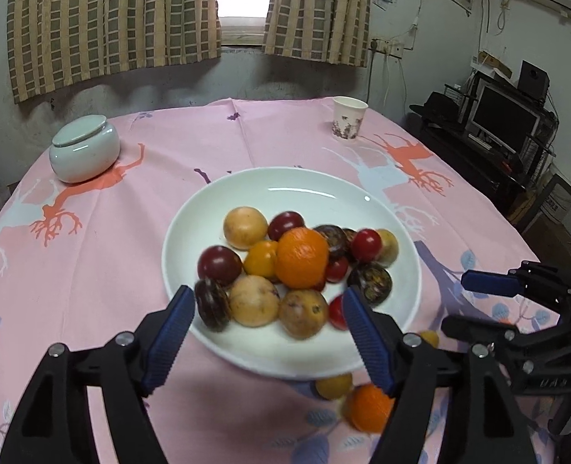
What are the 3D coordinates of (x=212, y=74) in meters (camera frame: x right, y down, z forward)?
(-0.286, -0.639, 0.865)

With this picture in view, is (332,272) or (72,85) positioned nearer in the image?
(332,272)

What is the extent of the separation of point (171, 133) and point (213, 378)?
0.44 metres

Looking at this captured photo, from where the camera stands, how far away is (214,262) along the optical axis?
20.2 centimetres

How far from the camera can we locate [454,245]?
1.015ft

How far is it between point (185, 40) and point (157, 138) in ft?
1.82

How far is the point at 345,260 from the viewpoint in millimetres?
237

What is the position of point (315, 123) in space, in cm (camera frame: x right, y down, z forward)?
(7.0, -24.1, 53.0)

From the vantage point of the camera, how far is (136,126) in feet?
1.49

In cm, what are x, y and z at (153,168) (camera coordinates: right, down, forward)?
(-20.8, -9.9, 35.6)

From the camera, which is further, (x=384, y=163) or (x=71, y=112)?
(x=71, y=112)

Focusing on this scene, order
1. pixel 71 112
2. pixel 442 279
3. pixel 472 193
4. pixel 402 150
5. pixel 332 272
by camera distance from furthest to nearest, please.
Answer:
pixel 71 112, pixel 402 150, pixel 472 193, pixel 442 279, pixel 332 272

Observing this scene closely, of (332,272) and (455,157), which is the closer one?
(332,272)

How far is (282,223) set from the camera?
24.4cm

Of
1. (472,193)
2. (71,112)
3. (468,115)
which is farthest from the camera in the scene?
(468,115)

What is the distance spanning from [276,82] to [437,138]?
84.7 centimetres

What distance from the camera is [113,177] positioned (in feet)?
1.09

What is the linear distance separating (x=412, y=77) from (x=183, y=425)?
1614 millimetres

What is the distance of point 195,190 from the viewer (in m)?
0.33

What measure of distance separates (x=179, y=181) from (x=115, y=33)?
0.74 metres

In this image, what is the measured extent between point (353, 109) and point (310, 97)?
756 mm

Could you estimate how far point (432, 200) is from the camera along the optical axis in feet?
1.22

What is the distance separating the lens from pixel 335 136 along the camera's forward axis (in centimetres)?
49.5
